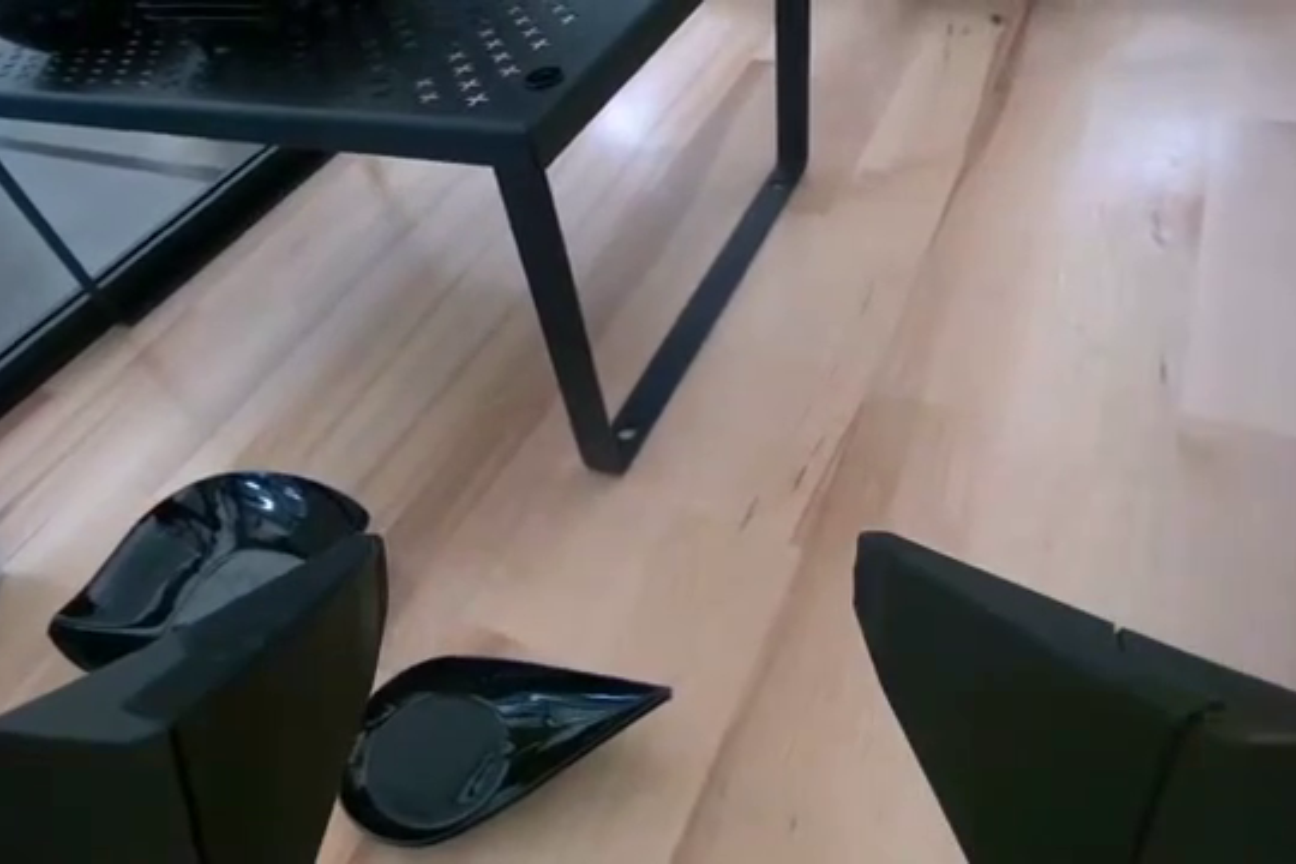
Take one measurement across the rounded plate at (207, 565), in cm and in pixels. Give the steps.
Real size ≈ 10.3 cm
Opposite edges: (48, 628), (323, 485)
Size in the image = √((323 − 48)² + (628 − 485)²) = 310 px
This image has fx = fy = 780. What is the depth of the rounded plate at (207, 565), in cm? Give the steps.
Depth = focal length × real size / size in the image = 780 × 10.3 / 310 = 25.9 cm
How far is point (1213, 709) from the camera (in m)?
0.060
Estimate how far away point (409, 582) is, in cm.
27.5
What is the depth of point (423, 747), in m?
0.224
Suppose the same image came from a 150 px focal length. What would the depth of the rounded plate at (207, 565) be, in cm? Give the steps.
Depth = focal length × real size / size in the image = 150 × 10.3 / 310 = 5.0 cm
